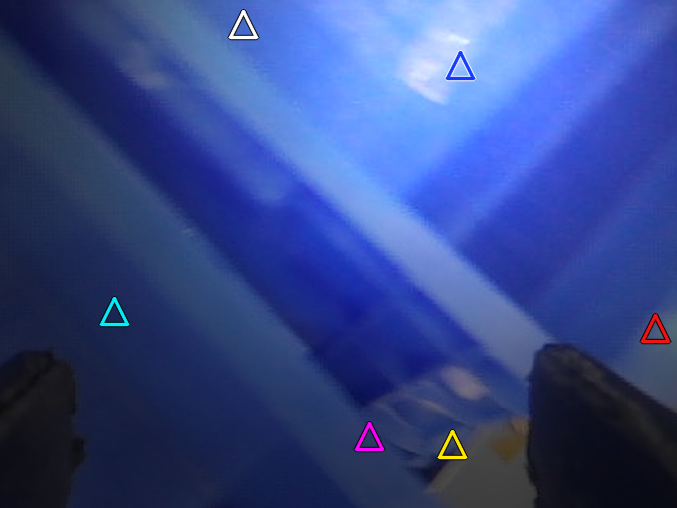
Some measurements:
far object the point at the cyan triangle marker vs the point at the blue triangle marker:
the point at the blue triangle marker
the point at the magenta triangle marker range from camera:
8.2 inches
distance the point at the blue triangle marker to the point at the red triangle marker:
10.5 inches
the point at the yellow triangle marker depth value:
13.4 inches
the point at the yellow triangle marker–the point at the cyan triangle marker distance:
6.1 inches
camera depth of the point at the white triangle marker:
17.3 inches
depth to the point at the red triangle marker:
9.4 inches
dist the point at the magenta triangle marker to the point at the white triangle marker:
11.7 inches
